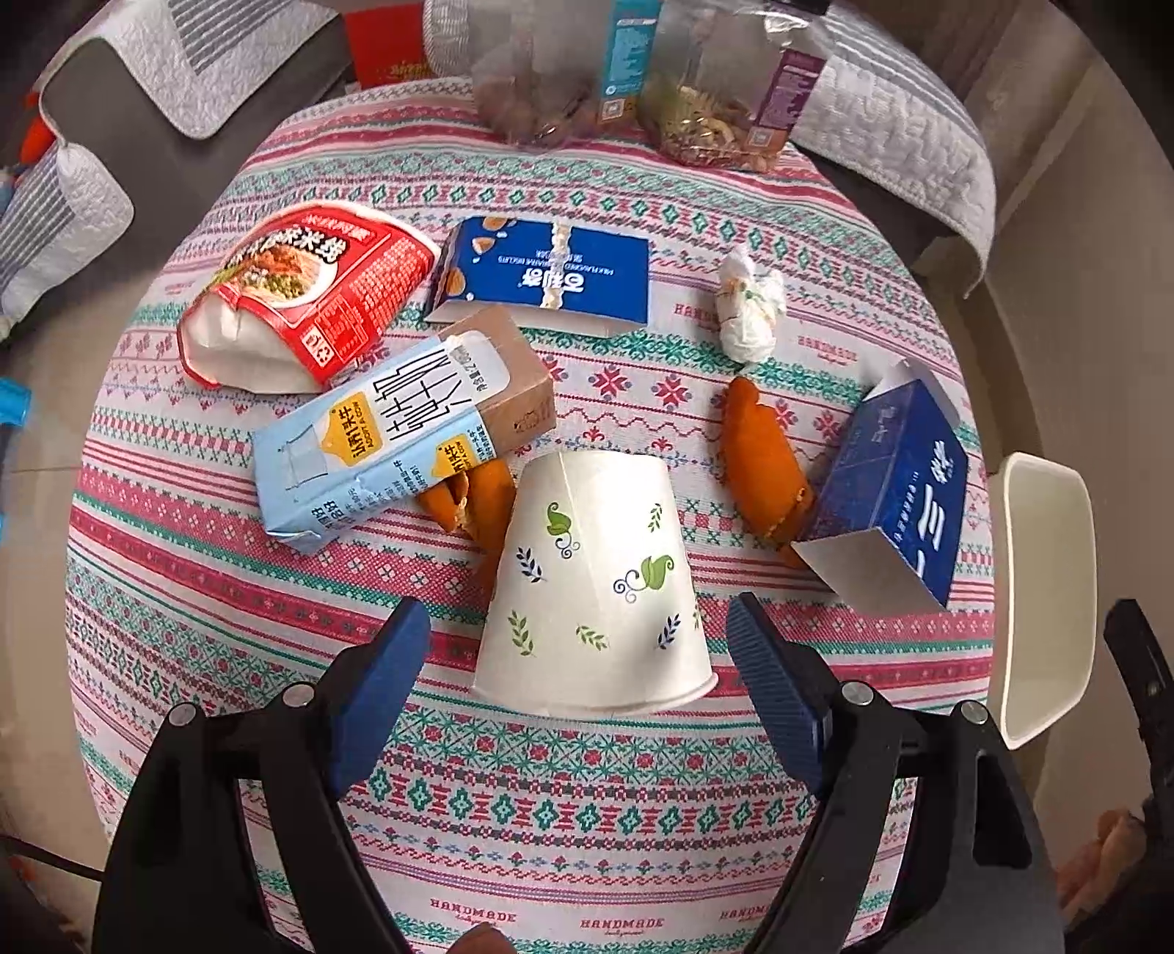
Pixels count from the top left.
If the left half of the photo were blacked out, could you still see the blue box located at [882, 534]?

Yes.

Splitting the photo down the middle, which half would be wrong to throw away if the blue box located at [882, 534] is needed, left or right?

Right.

